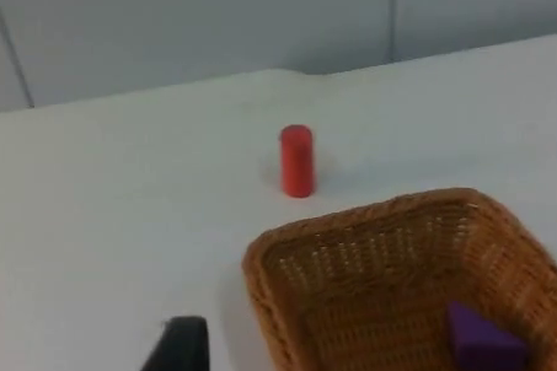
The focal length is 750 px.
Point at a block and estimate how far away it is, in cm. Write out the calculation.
Location: (486, 342)
Edge pixels: (451, 338), (519, 338)
Size in the image = 519 - 451 = 68 px
Real size ≈ 4.2 cm
Depth = focal length × real size / size in the image = 750 × 4.2 / 68 = 46.3 cm
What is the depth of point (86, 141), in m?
0.764
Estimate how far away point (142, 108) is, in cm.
80.6
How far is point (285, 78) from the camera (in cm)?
83.2
